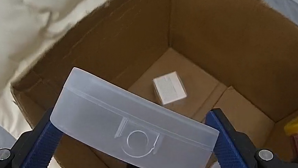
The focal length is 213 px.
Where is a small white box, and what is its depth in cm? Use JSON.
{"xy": [169, 89], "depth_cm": 33.9}
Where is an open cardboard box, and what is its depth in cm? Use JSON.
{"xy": [238, 29], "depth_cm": 27.4}
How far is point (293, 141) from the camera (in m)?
0.106
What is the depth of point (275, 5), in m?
1.001
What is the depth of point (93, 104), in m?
0.087
